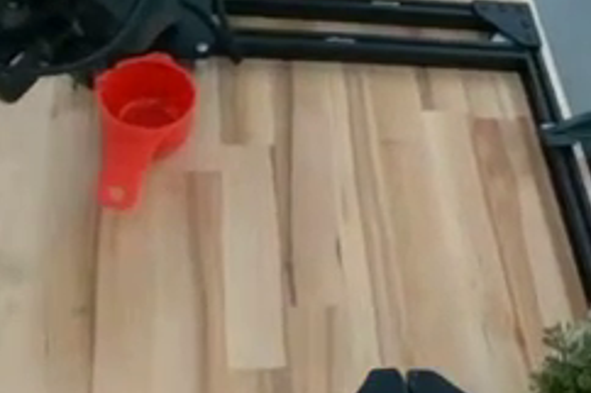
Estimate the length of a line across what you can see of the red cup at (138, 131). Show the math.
Real size ≈ 6.7 cm
Edge pixels: (102, 132), (190, 130)
Size in pixels = √((190 − 102)² + (132 − 130)²) = 88 px
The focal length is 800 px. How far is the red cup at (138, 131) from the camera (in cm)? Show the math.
Distance = focal length × real size / size in pixels = 800 × 6.7 / 88 = 60.9 cm
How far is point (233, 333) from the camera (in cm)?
58.3
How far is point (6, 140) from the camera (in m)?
0.64
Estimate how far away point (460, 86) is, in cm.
76.0
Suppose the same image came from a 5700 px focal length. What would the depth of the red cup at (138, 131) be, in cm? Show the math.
Distance = focal length × real size / size in pixels = 5700 × 6.7 / 88 = 434.0 cm
